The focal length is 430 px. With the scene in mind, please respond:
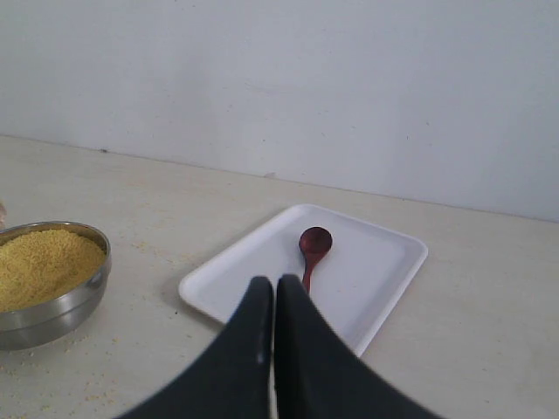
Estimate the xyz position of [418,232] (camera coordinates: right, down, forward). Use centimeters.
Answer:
(19.1, 5.6, 58.4)

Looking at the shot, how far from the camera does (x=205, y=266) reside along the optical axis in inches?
18.77

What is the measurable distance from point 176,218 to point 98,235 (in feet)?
0.56

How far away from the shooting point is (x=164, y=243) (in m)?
0.54

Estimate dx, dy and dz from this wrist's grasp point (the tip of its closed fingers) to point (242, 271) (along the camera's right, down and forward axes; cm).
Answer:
(-3.9, 6.0, 36.7)

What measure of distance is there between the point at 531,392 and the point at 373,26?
0.45m

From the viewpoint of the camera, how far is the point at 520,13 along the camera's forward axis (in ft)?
1.69

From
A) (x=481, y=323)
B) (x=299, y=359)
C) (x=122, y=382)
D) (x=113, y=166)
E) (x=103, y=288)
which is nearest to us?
(x=299, y=359)

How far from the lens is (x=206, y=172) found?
743 millimetres

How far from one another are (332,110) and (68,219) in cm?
40.0

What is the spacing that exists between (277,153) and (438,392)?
43.7 centimetres

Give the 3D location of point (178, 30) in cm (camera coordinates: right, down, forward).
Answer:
(-15.0, -24.3, 65.4)

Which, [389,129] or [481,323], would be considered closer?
[481,323]

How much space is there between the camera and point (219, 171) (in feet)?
2.46

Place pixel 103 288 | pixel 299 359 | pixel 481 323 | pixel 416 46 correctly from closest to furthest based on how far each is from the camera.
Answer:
pixel 299 359 → pixel 103 288 → pixel 481 323 → pixel 416 46

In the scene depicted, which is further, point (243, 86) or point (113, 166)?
point (113, 166)

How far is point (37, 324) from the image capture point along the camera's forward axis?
0.34m

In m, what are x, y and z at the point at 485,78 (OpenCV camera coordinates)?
(0.267, -0.145, 0.558)

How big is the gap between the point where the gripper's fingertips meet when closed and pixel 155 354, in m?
0.30

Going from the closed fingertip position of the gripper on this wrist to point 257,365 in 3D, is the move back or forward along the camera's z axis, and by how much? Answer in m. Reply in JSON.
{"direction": "back", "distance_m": 0.046}

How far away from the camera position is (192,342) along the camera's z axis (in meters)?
0.39

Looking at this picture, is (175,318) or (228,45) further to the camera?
(228,45)

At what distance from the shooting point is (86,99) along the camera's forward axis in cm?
76.4

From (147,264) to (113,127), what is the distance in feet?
1.22

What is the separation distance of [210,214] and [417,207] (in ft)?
1.01

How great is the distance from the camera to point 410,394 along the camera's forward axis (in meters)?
0.35

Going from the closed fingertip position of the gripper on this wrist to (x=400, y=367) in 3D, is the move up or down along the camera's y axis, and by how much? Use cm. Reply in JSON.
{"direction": "down", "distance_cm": 12.1}
